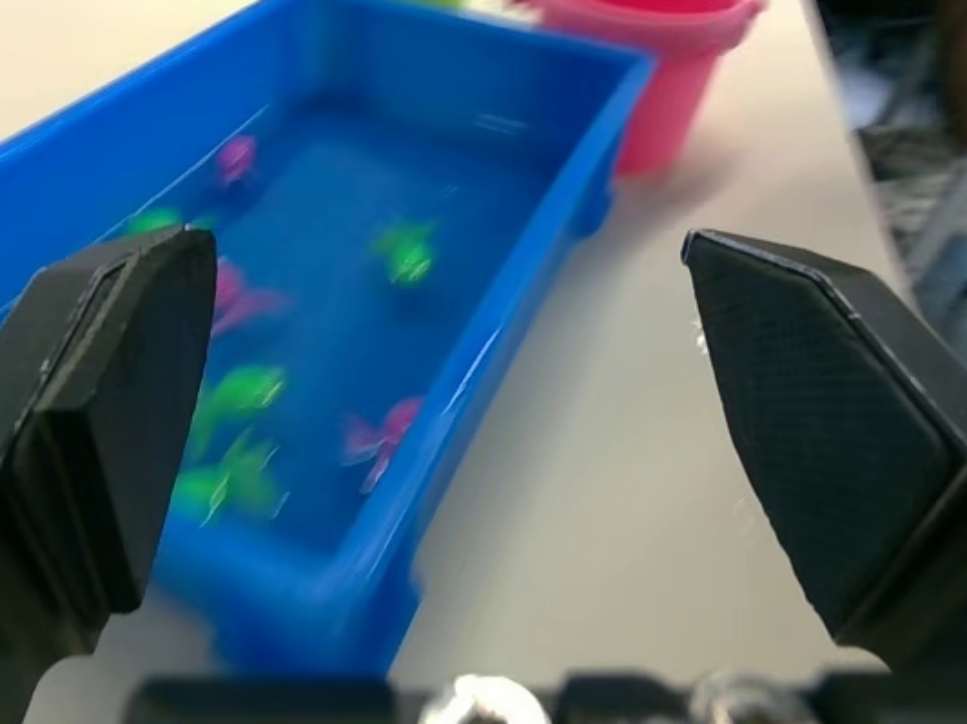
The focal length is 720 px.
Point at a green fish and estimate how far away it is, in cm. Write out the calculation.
Position in the image: (407, 251)
Edges: (376, 254), (434, 254)
Size in the image = 434 - 376 = 58 px
True size ~ 2.5 cm
Depth = focal length * true size / size in the image = 720 * 2.5 / 58 = 31.0 cm
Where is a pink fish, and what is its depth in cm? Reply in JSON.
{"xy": [367, 443], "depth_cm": 22.7}
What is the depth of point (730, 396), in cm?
8.8
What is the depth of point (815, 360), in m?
0.070
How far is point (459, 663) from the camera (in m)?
0.184
